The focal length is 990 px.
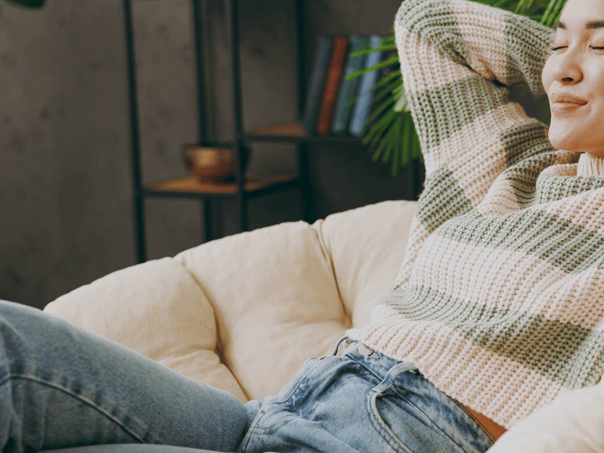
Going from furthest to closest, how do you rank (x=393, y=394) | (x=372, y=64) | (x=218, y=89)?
1. (x=218, y=89)
2. (x=372, y=64)
3. (x=393, y=394)

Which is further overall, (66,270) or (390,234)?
(66,270)

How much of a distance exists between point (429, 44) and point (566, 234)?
1.43 ft

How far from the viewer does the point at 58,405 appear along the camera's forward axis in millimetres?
1007

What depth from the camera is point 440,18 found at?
1.48 meters

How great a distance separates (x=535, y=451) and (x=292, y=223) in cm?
94

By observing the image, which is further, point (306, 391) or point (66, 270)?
point (66, 270)

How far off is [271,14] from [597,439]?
6.92 ft

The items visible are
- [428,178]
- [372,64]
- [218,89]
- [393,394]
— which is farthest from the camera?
[218,89]

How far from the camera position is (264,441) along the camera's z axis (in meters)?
1.16

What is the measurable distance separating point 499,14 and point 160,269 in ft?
2.21

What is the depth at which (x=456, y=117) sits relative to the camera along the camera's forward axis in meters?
1.46

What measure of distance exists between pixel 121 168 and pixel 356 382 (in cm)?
205

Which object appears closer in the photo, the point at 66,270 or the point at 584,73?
the point at 584,73

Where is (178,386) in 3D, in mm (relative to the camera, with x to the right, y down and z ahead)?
(-140, 182, 1141)

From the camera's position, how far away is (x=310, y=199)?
282 centimetres

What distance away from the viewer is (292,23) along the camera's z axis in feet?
9.05

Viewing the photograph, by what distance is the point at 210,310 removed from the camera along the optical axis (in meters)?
1.64

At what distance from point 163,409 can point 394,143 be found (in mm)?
1011

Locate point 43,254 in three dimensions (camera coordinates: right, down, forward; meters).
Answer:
(-0.83, 0.09, 3.28)

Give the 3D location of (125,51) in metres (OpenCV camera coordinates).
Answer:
(-0.51, -0.50, 2.93)

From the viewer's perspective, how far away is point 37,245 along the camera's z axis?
10.8ft

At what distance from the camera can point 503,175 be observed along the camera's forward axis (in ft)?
4.50
